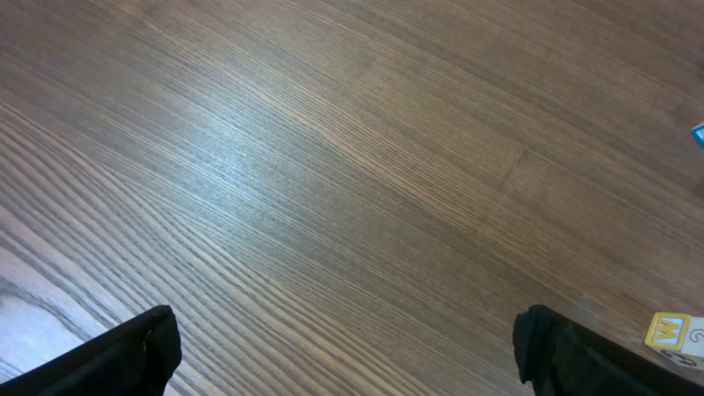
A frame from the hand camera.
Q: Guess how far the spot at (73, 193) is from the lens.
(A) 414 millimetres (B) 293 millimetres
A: B
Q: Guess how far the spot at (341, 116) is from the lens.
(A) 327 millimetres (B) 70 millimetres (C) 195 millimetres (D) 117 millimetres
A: A
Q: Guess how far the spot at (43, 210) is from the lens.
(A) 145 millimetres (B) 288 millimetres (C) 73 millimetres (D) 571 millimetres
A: B
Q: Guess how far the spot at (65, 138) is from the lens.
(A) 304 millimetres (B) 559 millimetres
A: A
